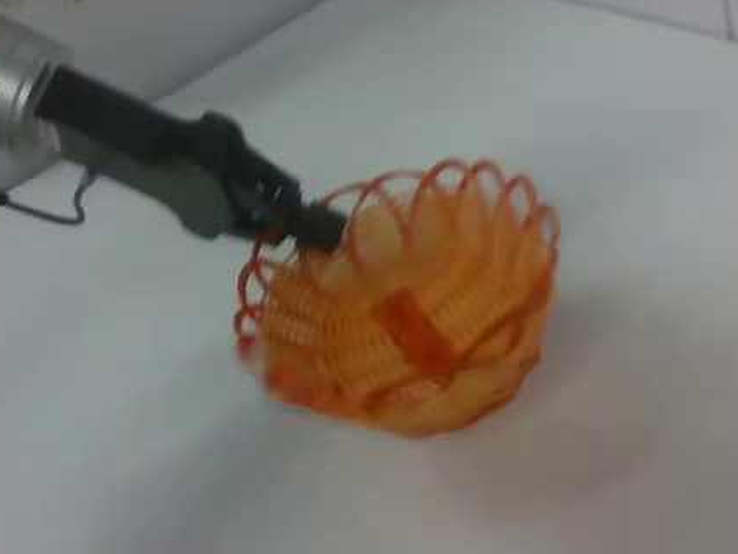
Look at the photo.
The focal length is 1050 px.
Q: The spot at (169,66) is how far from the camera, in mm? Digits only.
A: 884
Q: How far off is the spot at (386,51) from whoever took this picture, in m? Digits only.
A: 0.794
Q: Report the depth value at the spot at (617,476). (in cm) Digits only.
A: 40.7
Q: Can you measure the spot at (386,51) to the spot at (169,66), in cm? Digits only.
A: 20.1
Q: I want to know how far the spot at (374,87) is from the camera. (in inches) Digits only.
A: 29.7
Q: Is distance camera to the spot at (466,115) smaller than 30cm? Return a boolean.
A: False
